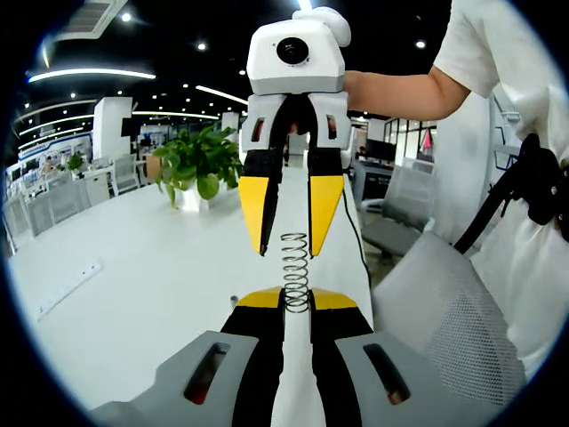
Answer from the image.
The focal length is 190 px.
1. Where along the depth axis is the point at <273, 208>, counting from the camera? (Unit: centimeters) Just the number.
12.4
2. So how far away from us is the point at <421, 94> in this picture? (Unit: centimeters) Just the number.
20.7
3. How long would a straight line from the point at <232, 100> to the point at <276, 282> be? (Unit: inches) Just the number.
262.8
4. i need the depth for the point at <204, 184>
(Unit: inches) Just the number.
21.4
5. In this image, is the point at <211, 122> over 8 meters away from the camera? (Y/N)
N
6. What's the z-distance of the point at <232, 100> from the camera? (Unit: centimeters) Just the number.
543.7
